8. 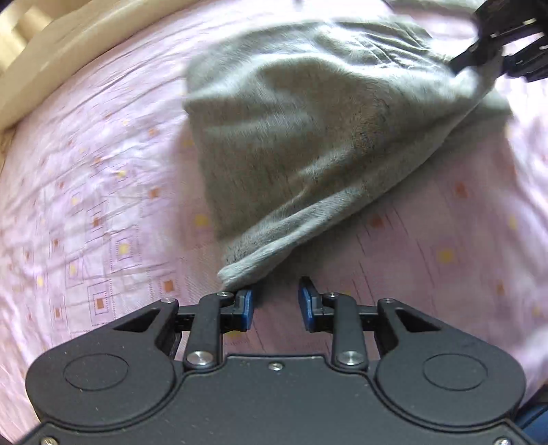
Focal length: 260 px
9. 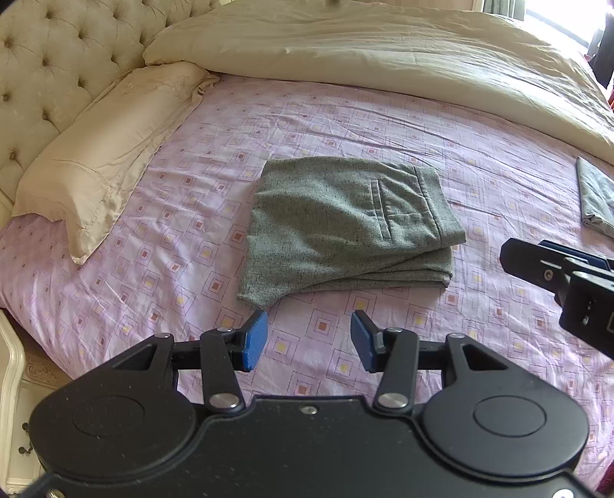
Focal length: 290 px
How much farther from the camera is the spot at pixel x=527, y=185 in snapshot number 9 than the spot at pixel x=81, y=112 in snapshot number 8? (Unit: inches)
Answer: 5.4
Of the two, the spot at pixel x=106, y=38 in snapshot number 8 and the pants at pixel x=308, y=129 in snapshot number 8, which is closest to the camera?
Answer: pants at pixel x=308, y=129 in snapshot number 8
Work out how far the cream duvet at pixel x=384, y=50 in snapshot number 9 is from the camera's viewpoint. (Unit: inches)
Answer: 26.3
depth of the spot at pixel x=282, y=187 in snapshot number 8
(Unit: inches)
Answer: 6.4
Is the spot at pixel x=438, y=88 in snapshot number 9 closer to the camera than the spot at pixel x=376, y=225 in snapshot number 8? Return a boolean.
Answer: false
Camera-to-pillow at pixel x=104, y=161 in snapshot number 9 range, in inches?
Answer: 19.5
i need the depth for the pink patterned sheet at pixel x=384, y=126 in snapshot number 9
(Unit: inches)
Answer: 22.3
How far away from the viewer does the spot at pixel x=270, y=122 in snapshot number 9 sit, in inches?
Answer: 23.7
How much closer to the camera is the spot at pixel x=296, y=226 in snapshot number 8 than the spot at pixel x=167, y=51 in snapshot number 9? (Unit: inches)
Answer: 21.1
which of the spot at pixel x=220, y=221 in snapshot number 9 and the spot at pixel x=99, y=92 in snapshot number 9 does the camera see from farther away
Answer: spot at pixel x=99, y=92 in snapshot number 9
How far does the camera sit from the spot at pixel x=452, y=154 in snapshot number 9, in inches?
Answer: 19.9
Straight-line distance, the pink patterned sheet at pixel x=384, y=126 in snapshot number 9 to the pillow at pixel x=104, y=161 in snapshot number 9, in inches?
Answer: 24.8
